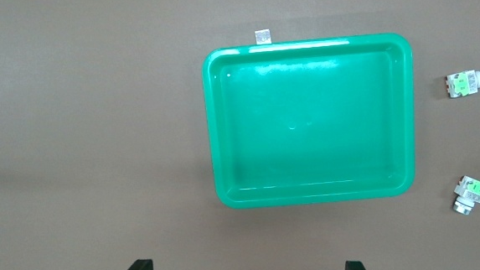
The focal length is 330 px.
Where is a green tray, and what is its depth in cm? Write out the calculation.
Location: (310, 116)
Endpoints: (208, 131), (412, 112)
Span in pixels = √((412 − 208)² + (131 − 112)²) = 205 px
True span ≈ 33.4 cm
Depth = focal length × true span ÷ span in pixels = 330 × 33.4 ÷ 205 = 53.8 cm
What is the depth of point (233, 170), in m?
0.576
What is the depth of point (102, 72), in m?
0.545
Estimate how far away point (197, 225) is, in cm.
59.9
